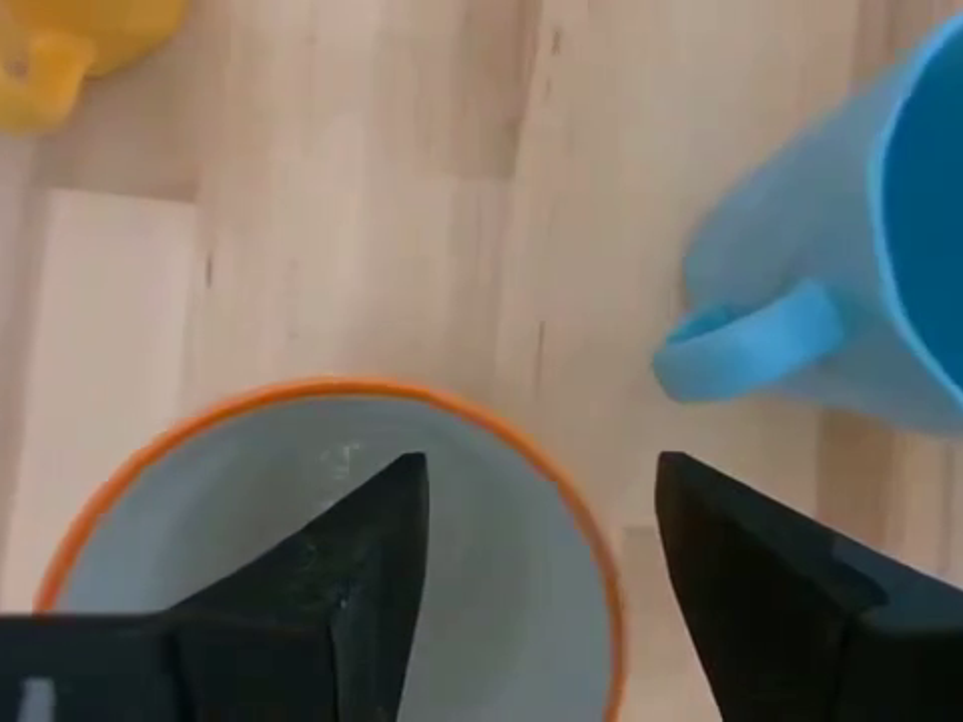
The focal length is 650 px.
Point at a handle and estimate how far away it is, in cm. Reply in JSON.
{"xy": [727, 353], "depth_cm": 13.2}
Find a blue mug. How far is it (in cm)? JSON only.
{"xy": [909, 261], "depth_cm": 20.0}
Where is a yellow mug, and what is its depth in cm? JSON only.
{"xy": [1, 53], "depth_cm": 11.9}
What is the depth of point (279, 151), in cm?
19.4
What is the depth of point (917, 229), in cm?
19.4
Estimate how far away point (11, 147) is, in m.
0.18
